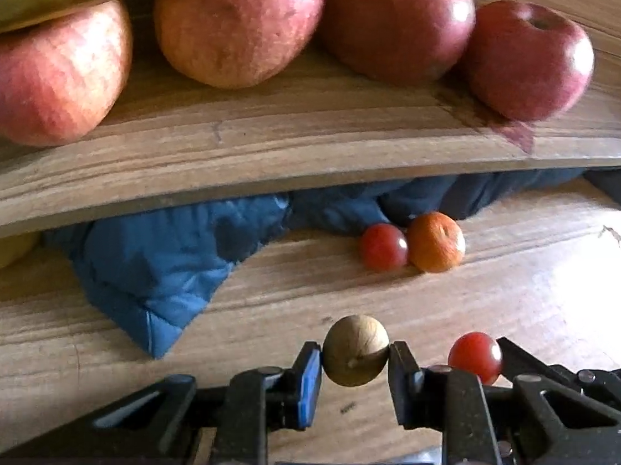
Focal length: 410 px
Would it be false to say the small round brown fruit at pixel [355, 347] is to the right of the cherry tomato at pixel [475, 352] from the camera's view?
yes
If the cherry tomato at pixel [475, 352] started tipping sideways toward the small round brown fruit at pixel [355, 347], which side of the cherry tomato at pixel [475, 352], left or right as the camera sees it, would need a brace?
left
